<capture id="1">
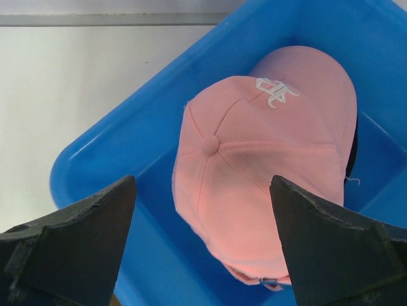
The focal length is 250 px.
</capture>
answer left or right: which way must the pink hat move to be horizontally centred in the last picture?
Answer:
left
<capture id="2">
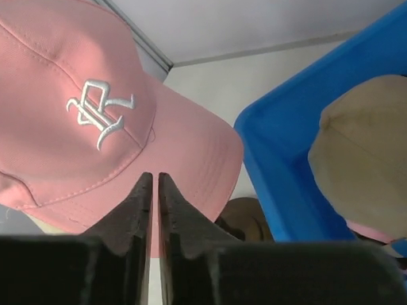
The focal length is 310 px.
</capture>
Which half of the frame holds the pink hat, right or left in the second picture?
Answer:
left
